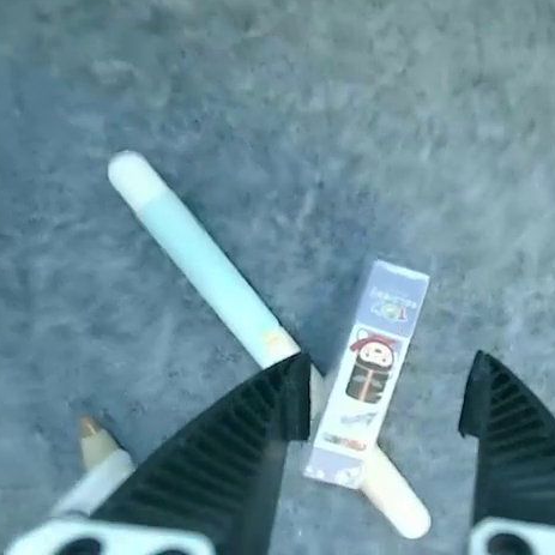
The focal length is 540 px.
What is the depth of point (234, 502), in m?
0.084
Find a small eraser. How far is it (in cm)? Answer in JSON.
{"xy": [367, 372], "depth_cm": 14.2}
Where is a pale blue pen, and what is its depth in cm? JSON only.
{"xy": [156, 206], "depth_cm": 14.9}
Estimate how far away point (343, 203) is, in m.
0.154
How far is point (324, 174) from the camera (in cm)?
15.3
